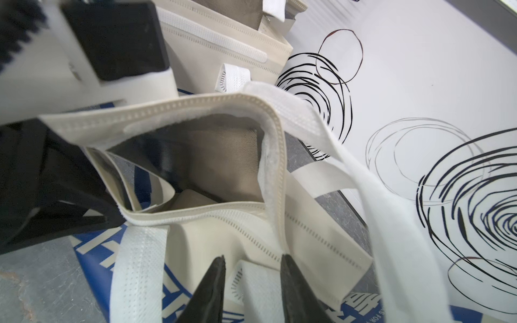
Where is the bag near [207, 39] left-right relative to the gripper fingers, and how far? Give it in cm.
Answer: Seen from the wrist camera, the bag near [207, 39] is offset from the fingertips by 4.5 cm to the left.
How far is it, along the gripper's heading, from the fingertips to the bag near [207, 39]? Give it in cm.
Answer: Moving straight along its axis, the tool tip reaches the level of the bag near [207, 39] after 13.9 cm.
